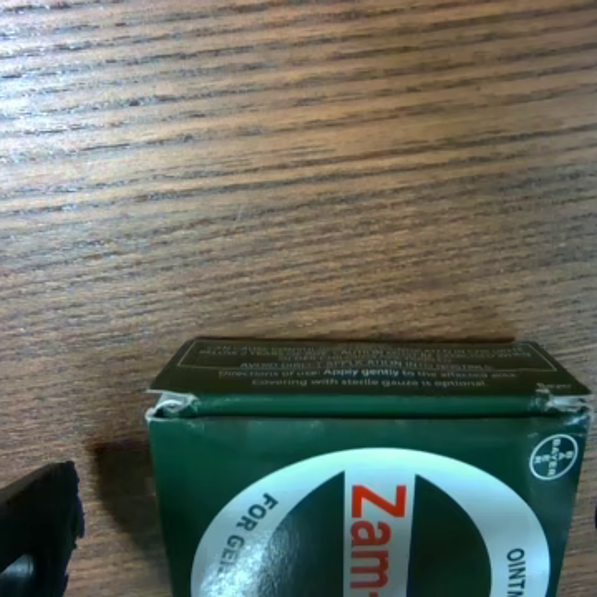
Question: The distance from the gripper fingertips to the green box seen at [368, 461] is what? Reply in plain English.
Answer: The gap between the jaw tips and the green box seen at [368, 461] is about 1.0 inches.

